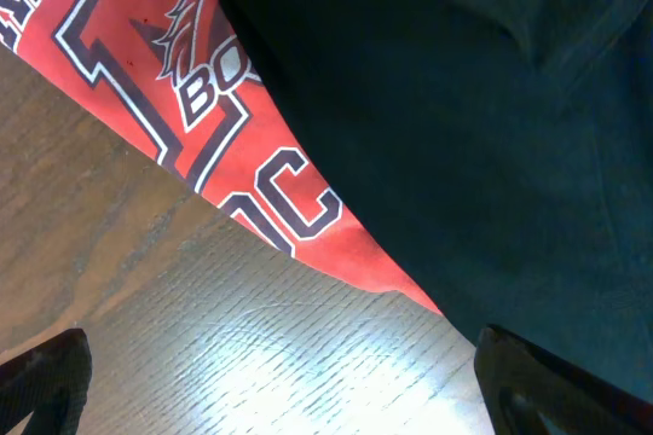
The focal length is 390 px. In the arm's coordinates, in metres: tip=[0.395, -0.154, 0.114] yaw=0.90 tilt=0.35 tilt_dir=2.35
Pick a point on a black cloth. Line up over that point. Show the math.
Black cloth: pixel (474, 109)
Where the gripper would land: (270, 260)
Error right in the image ≈ 0.104 m
Error up in the image ≈ 0.081 m
Image right, in the arm's axes = (cos(yaw), sin(yaw)) = (cos(0.90), sin(0.90)) = (0.622, 0.783)
Image up, in the arm's axes = (-sin(yaw), cos(yaw)) = (-0.783, 0.622)
Move = error right * image right + error up * image up = 0.104 * (0.622, 0.783) + 0.081 * (-0.783, 0.622) = (0.001, 0.132) m
Goal = tip + move = (0.395, -0.154) + (0.001, 0.132) = (0.396, -0.022) m
Length of the move = sqrt(0.001^2 + 0.132^2) = 0.132 m
Lined up before the move (within 0.02 m)? 0.132 >= 0.02, so no
